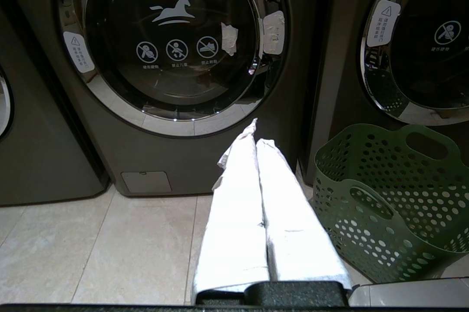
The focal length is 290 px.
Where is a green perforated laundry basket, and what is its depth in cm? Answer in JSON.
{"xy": [402, 199], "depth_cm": 85.4}
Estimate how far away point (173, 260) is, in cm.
90.8
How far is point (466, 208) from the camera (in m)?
0.703
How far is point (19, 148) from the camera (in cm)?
91.2
